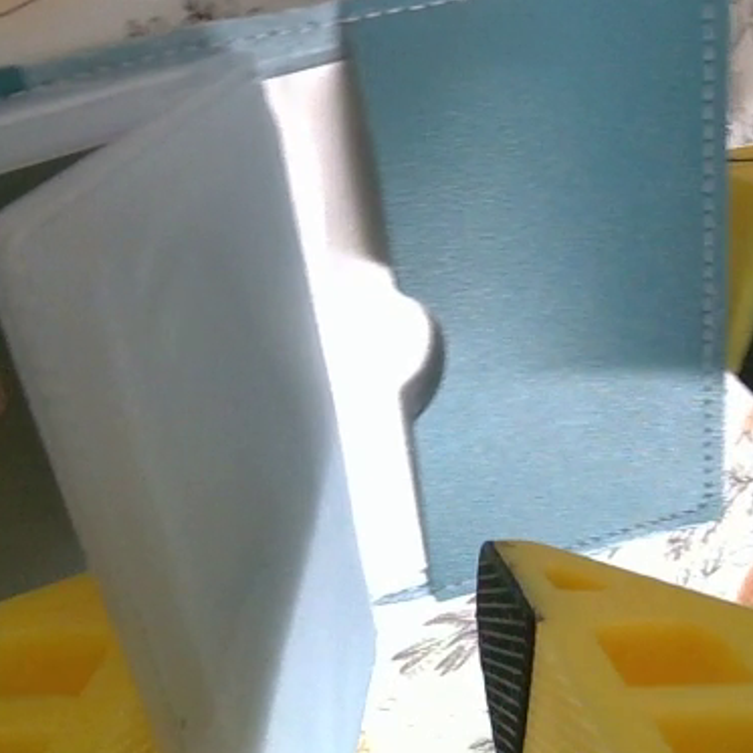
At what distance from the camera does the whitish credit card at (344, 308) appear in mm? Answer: 126 millimeters
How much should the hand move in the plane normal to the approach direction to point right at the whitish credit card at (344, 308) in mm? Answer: left by 1 millimeter, up by 14 millimeters
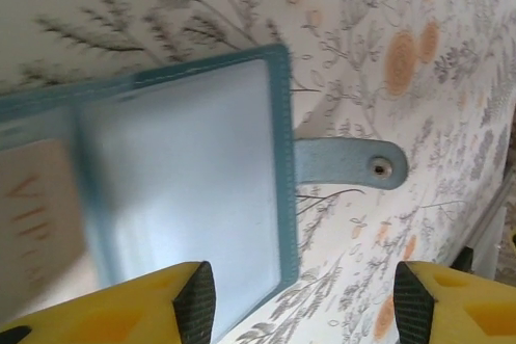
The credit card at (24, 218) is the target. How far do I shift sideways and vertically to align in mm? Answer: left by 59 millimeters, up by 18 millimeters
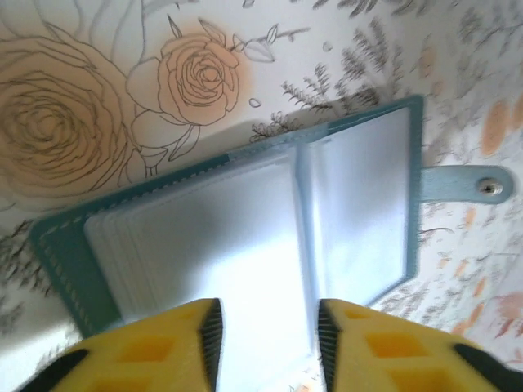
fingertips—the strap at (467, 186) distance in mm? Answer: 134 millimeters
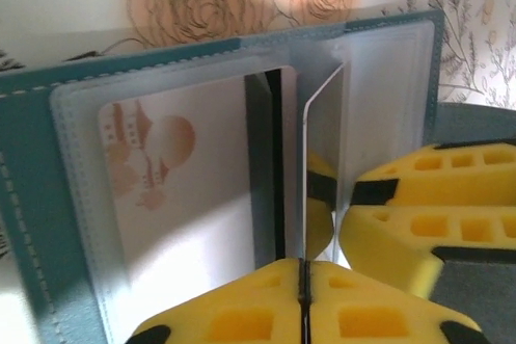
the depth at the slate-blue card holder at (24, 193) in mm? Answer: 75 millimeters
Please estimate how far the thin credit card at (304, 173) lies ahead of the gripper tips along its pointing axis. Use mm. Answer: 34 millimeters
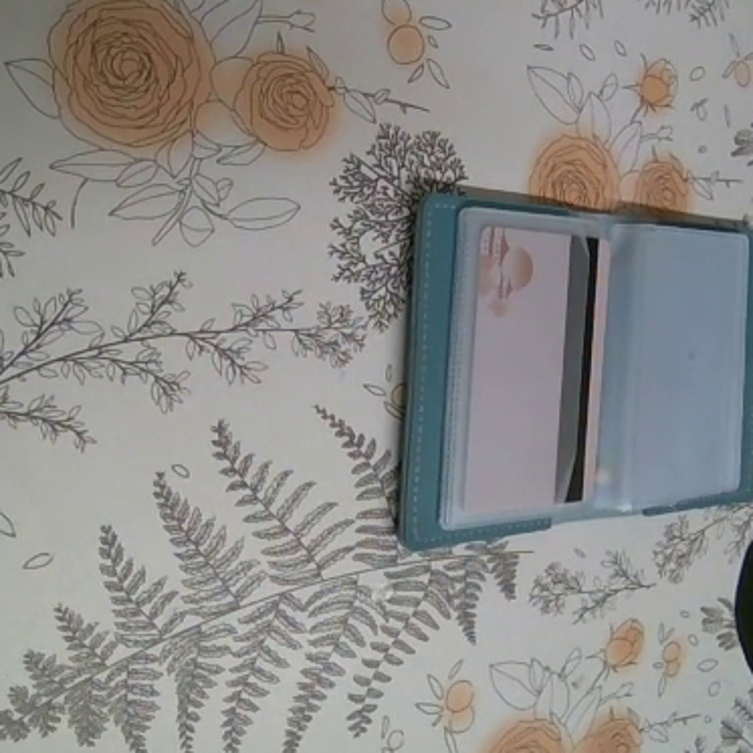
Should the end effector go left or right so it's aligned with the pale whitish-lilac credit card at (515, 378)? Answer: right
